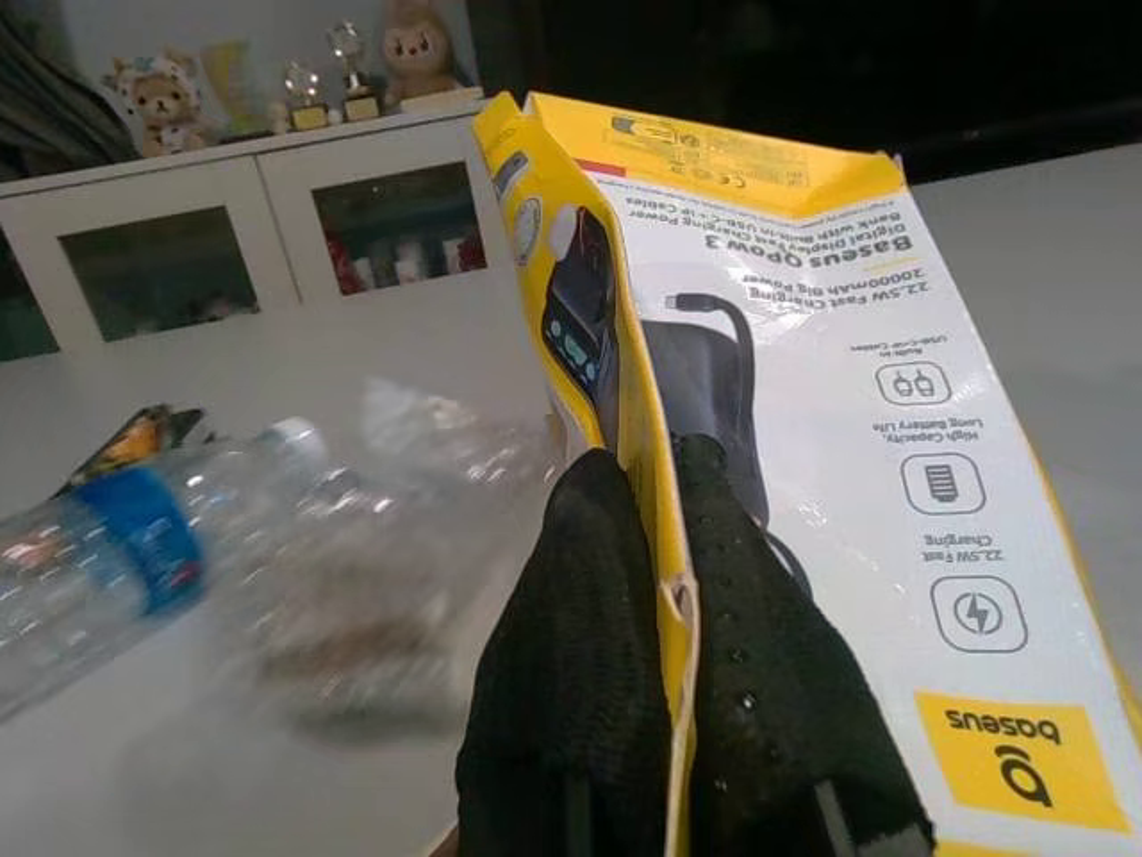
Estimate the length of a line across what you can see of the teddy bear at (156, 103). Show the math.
True size ≈ 12.7 cm
Opposite edges: (125, 109), (201, 95)
Size in the image = √((201 − 125)² + (109 − 95)²) = 77 px
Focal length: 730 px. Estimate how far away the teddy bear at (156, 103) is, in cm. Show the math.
Distance from the camera = focal length × true size ÷ size in the image = 730 × 12.7 ÷ 77 = 120.4 cm
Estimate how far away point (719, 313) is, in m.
0.150
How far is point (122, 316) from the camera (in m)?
1.126
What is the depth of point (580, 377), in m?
0.127
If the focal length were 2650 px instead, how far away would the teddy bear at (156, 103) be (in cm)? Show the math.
Distance from the camera = focal length × true size ÷ size in the image = 2650 × 12.7 ÷ 77 = 437.1 cm
